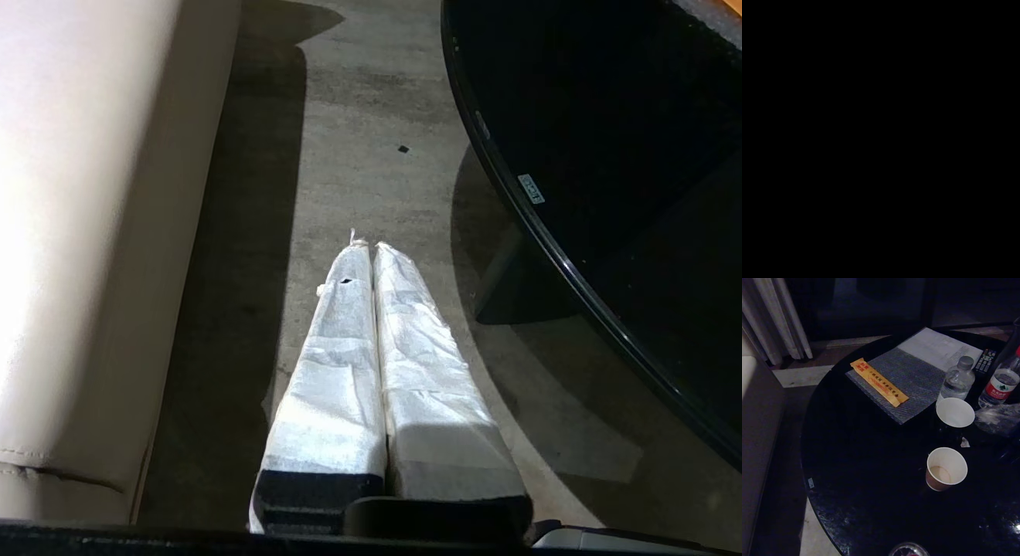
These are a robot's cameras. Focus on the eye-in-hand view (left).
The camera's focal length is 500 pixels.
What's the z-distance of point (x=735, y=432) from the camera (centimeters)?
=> 31.4
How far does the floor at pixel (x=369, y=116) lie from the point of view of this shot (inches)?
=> 39.1
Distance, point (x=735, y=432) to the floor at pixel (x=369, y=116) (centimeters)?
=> 82.2
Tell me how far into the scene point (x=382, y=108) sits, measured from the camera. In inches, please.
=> 39.7
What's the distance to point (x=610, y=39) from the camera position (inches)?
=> 18.9
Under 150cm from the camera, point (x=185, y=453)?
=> yes
